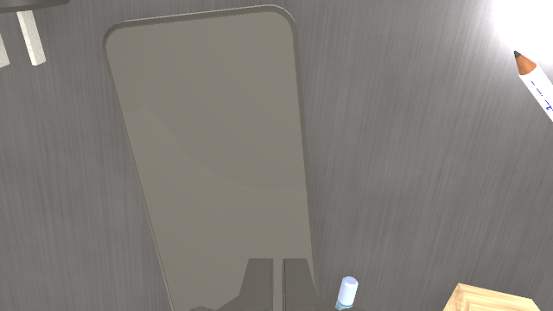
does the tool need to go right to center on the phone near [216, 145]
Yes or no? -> No.
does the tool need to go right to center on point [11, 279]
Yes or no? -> No.
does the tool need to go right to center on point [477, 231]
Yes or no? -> Yes.
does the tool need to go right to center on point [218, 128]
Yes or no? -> No.
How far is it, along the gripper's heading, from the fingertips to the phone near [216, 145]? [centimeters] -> 3.6
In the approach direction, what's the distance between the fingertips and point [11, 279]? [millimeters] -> 45
